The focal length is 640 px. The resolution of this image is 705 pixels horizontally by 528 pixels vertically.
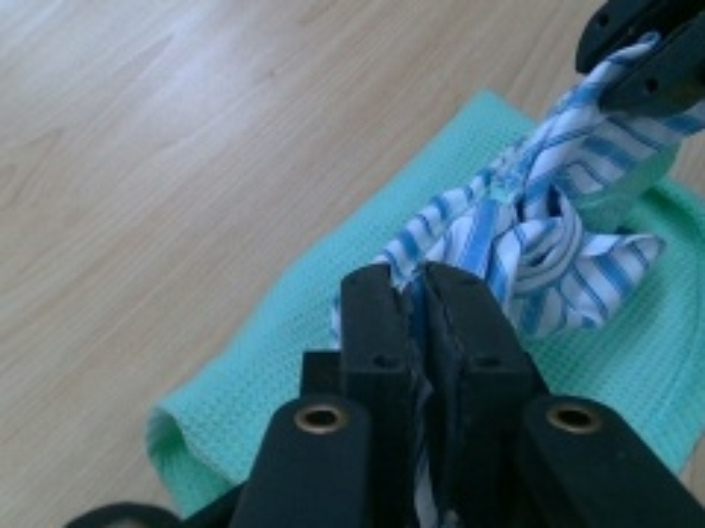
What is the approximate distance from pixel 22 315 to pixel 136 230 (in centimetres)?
5.0

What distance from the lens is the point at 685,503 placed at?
0.057 metres

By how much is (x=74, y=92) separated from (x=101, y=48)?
31mm

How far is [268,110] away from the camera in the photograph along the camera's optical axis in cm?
26.9

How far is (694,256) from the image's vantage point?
0.204 m

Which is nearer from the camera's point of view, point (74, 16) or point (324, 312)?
point (324, 312)

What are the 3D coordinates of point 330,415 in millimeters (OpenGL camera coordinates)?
(-3, -18, -73)

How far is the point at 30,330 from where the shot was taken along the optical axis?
0.220 meters

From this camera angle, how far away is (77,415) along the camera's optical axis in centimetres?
20.0

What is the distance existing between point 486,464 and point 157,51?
0.905ft

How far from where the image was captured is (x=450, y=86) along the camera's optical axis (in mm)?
263

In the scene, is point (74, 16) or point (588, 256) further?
point (74, 16)

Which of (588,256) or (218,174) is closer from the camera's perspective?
(588,256)

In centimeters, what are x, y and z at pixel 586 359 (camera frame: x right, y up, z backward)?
(7.0, -2.9, -19.1)

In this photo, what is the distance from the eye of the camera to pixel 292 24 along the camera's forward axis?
11.75 inches

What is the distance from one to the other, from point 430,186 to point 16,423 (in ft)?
0.519

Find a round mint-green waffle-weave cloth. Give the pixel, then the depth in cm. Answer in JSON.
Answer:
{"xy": [656, 356], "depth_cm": 18.9}

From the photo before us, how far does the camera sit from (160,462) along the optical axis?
18.7cm
